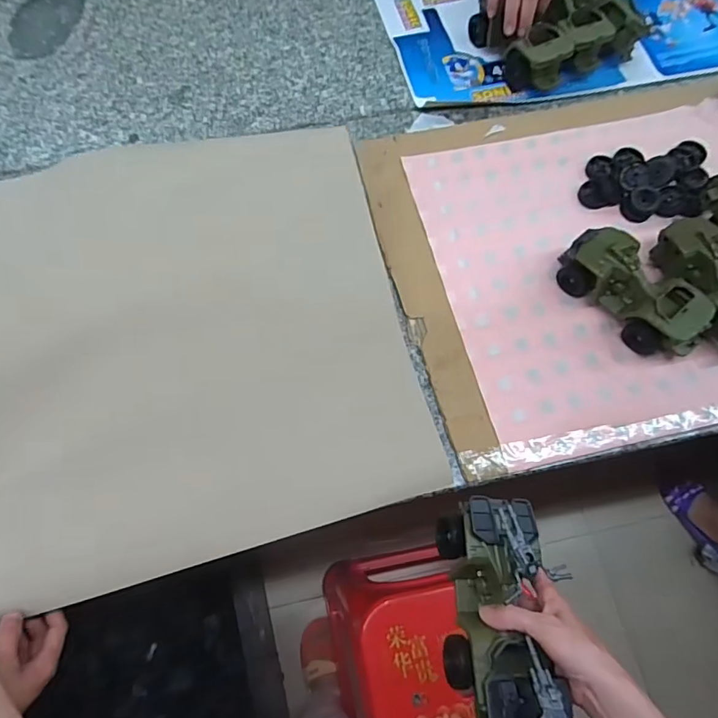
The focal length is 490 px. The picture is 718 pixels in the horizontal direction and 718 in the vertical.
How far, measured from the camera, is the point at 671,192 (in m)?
0.73

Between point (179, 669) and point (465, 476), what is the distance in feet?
2.25

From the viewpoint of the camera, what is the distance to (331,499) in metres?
0.63

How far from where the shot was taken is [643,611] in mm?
1174

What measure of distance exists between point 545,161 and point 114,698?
3.869 ft

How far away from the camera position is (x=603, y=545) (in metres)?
1.24

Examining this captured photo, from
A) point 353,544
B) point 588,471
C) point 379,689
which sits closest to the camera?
point 379,689

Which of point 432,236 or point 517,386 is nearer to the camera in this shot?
point 517,386

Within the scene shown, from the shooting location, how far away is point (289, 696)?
1060mm

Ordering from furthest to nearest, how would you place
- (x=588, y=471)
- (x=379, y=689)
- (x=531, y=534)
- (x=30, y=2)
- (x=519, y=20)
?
(x=588, y=471) → (x=30, y=2) → (x=519, y=20) → (x=379, y=689) → (x=531, y=534)

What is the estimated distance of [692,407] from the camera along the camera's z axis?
631 millimetres

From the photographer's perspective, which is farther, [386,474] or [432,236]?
[432,236]

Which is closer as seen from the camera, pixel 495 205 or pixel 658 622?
pixel 495 205

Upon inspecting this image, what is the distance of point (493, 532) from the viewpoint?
453 millimetres

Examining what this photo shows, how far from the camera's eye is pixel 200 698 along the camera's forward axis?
83.8 cm

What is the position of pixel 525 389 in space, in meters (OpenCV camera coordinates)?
(0.214, 0.043, 0.637)

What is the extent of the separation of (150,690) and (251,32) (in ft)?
3.83

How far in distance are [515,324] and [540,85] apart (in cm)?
40.0

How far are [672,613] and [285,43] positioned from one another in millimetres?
1471

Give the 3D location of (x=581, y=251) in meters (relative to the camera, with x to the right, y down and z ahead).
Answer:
(0.280, -0.133, 0.638)

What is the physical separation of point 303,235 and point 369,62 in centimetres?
37.5

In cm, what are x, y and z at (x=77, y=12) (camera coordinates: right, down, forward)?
(-48.3, -58.9, 86.2)

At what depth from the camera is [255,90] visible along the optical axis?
814 mm
